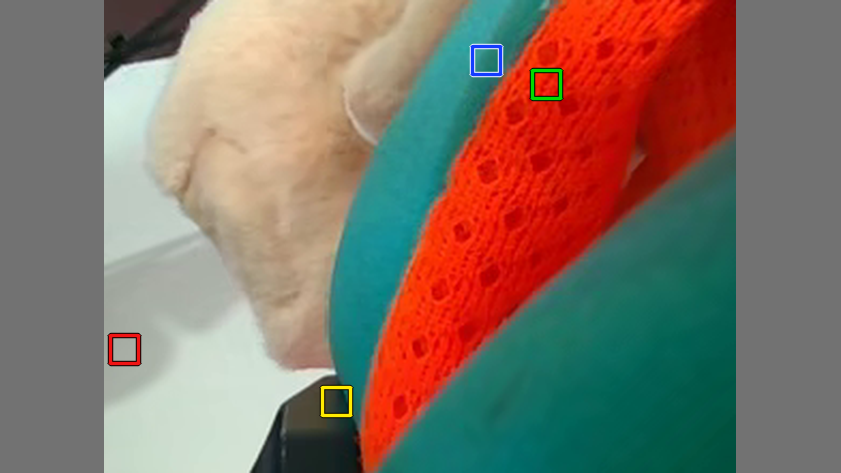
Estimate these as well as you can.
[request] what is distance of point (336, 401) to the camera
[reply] about 84 mm
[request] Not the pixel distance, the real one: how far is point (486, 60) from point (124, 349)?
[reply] about 376 mm
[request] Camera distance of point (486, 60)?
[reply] about 75 mm
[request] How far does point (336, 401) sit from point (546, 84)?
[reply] about 36 mm
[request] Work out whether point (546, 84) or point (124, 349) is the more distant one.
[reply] point (124, 349)
